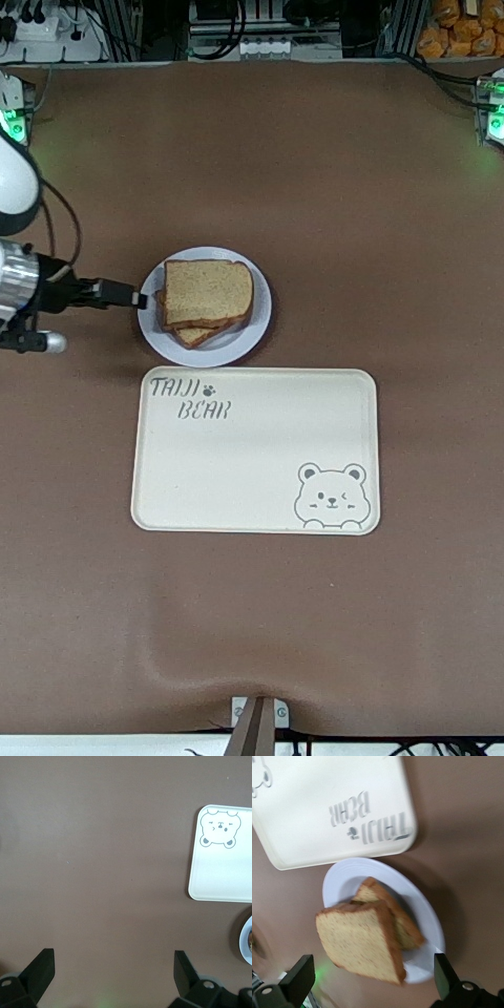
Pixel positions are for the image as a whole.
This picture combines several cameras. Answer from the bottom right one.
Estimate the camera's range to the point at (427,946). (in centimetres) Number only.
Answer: 26.7
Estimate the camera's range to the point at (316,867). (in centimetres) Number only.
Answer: 39.6
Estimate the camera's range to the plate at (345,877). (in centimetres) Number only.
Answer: 31.2
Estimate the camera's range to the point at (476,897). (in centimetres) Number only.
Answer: 23.1
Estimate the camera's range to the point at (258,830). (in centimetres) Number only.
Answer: 45.2
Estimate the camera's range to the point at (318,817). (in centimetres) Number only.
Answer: 33.2
